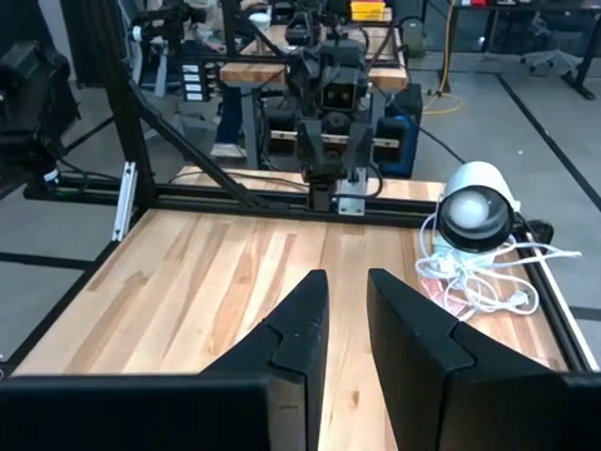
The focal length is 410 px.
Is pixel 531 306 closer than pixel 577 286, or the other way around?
pixel 531 306

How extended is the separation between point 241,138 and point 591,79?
4468 mm

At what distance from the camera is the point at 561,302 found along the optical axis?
618 millimetres

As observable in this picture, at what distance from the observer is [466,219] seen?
0.639 m

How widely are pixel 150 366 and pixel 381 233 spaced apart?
1.532 ft

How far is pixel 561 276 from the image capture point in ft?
6.479

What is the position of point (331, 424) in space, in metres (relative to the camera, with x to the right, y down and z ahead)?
(0.037, 0.239, 0.491)

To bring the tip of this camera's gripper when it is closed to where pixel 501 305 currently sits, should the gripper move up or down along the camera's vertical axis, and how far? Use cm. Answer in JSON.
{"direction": "down", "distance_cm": 10.5}

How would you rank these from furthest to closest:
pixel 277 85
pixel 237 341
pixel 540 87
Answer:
pixel 540 87 > pixel 277 85 > pixel 237 341

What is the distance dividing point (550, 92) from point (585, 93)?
13.31 inches

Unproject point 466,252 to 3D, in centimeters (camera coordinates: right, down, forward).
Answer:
(27.0, 4.4, 65.6)

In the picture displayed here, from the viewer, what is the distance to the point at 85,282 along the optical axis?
2.314ft

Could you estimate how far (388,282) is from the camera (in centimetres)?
9.6

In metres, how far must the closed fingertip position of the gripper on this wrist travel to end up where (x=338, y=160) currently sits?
0.430

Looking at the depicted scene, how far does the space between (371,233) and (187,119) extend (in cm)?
204.5

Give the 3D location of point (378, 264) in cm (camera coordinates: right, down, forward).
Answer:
(13.9, 7.0, 72.4)

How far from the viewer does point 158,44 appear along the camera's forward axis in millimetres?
1935

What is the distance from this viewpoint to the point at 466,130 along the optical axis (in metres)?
3.474

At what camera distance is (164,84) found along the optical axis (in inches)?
82.26

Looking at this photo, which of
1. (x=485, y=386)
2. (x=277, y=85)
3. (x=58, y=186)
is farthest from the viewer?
(x=277, y=85)

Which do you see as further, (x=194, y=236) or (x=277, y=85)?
(x=277, y=85)

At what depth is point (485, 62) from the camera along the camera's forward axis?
5017mm

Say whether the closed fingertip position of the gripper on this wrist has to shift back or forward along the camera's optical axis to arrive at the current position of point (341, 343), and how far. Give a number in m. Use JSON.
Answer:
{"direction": "forward", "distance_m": 0.477}

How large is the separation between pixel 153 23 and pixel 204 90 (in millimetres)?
364

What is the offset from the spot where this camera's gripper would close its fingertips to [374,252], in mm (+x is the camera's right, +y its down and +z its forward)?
(124, 31, 646)

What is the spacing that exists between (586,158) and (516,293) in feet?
9.928
